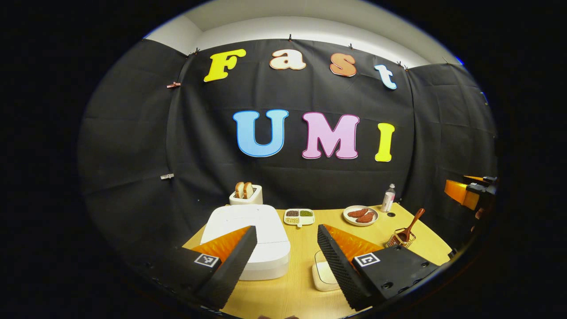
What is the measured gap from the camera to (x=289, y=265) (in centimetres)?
36.6

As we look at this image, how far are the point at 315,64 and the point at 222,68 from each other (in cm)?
62.6

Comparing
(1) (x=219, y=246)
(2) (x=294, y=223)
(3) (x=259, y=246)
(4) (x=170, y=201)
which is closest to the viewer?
(1) (x=219, y=246)

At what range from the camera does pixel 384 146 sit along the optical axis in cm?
77.8

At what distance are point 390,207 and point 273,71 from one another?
1192 millimetres

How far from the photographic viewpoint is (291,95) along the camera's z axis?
2.448 feet

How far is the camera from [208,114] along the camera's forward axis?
781mm

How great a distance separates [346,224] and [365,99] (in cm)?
84.6

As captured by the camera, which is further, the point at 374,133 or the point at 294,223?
the point at 374,133

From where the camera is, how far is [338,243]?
0.090 m

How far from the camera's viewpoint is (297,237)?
0.535 metres

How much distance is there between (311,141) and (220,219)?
25.36 inches

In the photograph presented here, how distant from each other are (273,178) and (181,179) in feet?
2.143

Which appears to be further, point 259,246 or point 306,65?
point 306,65

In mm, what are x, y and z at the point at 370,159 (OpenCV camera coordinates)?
(564, -23, 800)

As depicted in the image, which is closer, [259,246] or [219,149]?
[259,246]

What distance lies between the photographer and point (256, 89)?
0.744m

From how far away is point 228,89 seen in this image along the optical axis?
0.746 meters

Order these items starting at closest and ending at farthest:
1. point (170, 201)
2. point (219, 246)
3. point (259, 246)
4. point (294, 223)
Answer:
1. point (219, 246)
2. point (259, 246)
3. point (294, 223)
4. point (170, 201)

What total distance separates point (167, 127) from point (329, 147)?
1.085m

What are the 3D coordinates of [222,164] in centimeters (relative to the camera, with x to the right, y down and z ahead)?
(-38.6, 1.3, 82.6)

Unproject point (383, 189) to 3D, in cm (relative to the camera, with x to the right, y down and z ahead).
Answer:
(72.7, 22.1, 83.4)

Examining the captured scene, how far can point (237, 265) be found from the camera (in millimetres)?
70
